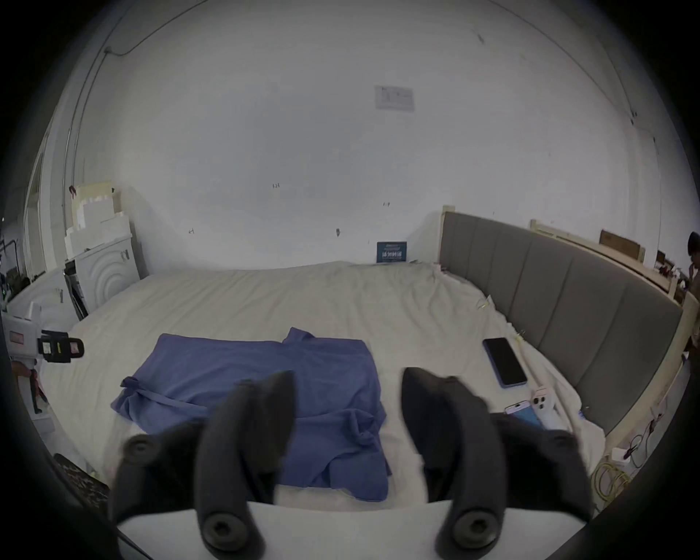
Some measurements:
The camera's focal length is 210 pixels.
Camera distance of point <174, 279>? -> 38.7 in
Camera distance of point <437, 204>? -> 43.4 in
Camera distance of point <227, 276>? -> 40.0 in
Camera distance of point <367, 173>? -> 40.7 in
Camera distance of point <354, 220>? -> 44.6 in
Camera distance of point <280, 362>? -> 17.9 in
